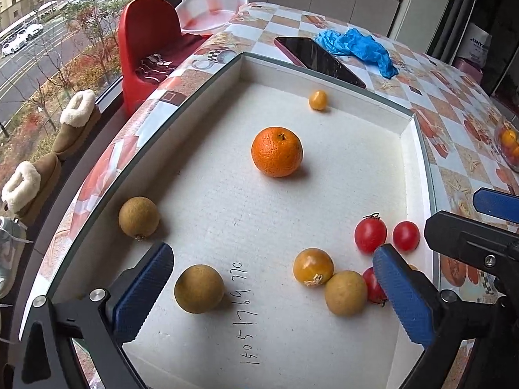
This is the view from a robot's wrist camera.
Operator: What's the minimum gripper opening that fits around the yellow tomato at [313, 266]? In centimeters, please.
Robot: About 2.4 centimeters across.
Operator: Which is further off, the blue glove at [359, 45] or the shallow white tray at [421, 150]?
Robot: The farther one is the blue glove.
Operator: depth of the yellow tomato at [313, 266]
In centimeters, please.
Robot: Around 12.5 centimeters.
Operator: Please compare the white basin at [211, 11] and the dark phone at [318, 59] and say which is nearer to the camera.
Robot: The dark phone is nearer the lens.
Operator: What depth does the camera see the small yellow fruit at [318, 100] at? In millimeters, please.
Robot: 240 millimeters, roughly.
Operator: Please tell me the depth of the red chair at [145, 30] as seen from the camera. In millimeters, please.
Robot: About 657 millimeters from the camera.
